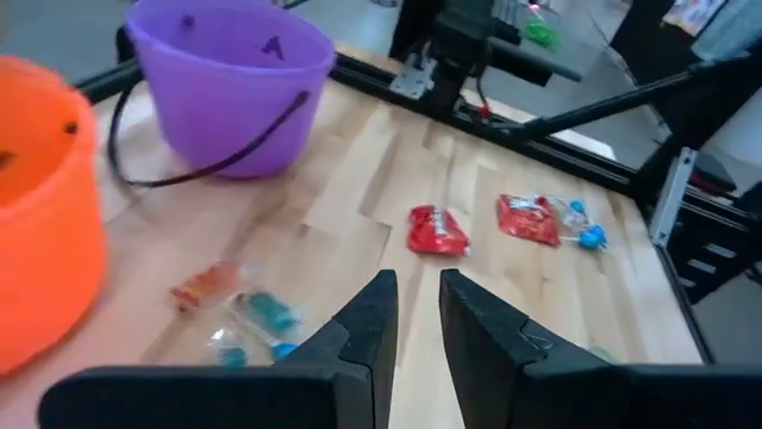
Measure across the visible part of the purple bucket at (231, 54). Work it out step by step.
Actual size ~ 14.8 cm
Edge pixels: (150, 88), (322, 88)
Size in the image = 322 - 150 = 172 px
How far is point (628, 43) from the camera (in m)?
4.848
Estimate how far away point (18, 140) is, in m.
0.261
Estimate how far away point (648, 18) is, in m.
4.482
